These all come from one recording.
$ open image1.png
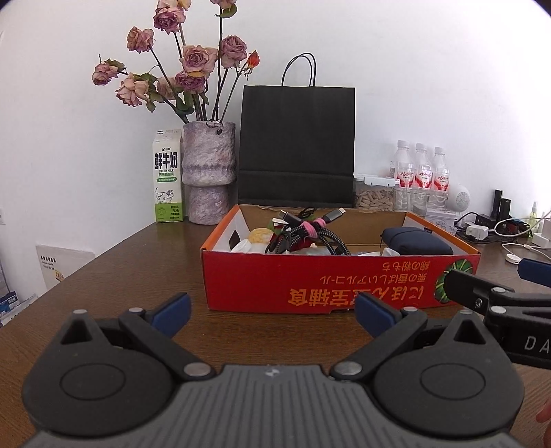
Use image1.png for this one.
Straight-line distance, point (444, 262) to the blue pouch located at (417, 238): 5.3 centimetres.
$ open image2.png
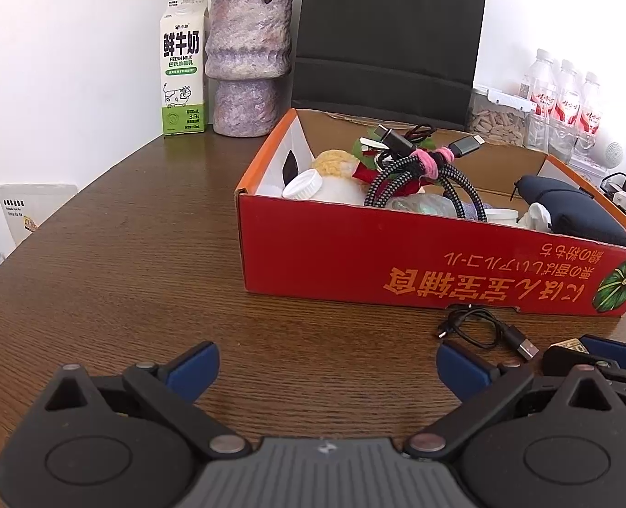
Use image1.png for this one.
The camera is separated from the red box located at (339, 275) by 24.4 centimetres.
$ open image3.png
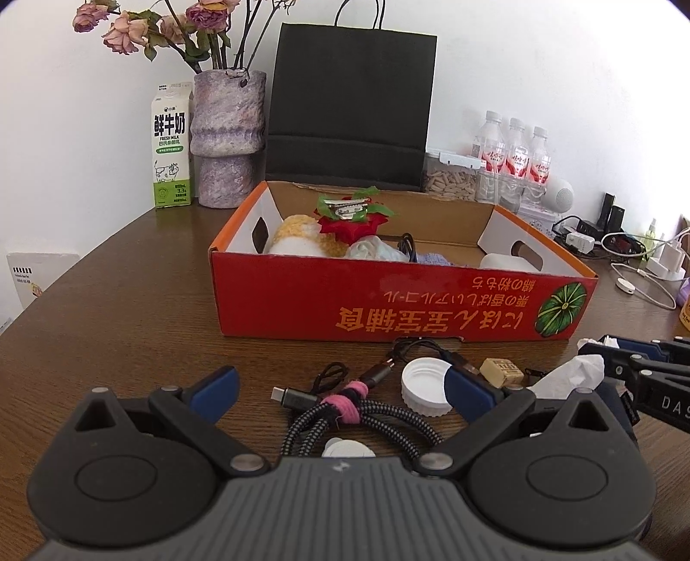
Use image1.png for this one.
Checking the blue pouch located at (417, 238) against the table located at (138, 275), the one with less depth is the blue pouch.
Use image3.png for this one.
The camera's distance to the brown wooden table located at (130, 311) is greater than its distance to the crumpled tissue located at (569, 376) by 11.6 centimetres.
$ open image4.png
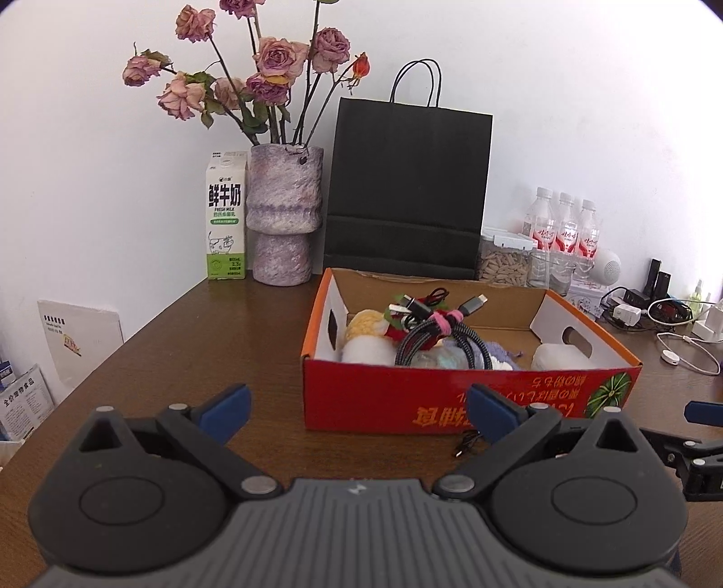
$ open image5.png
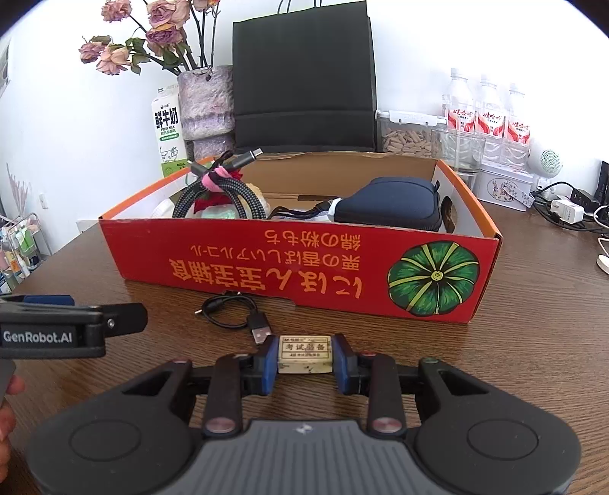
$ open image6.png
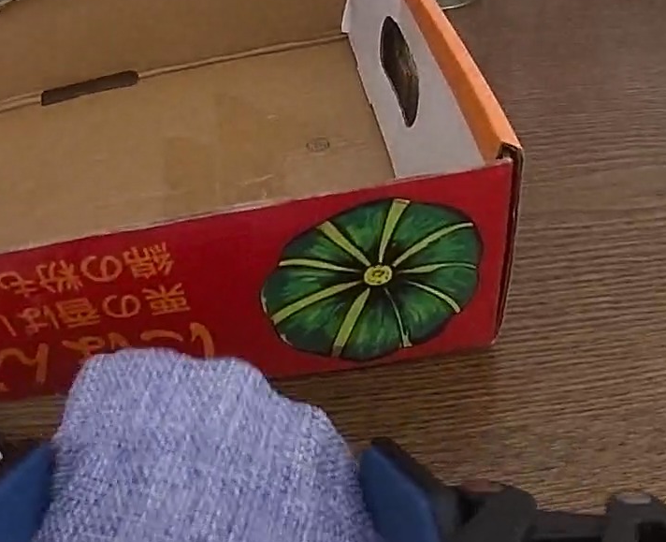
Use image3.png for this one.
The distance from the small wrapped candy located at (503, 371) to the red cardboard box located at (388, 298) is 9.7 centimetres.
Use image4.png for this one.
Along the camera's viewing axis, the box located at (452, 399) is 24.5 centimetres out.
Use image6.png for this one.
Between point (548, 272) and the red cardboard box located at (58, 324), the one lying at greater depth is point (548, 272).
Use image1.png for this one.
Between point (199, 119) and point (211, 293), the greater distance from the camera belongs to point (199, 119).
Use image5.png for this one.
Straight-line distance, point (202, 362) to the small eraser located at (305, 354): 7.3 centimetres.
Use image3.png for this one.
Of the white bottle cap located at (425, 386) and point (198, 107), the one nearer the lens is the white bottle cap located at (425, 386).
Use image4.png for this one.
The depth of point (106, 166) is 59.7 centimetres.
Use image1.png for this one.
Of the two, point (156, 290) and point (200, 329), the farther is point (156, 290).
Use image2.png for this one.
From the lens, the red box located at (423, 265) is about 19.0 centimetres away.
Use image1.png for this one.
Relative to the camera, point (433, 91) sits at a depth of 55.9 centimetres.
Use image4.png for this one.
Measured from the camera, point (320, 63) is 39.0 centimetres away.
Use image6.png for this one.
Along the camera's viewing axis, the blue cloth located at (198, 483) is 12.0 centimetres out.
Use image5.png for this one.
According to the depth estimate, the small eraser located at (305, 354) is 14.4 centimetres from the camera.
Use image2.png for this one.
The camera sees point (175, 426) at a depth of 6.3 centimetres.
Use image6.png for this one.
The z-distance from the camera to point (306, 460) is 13.0 centimetres.
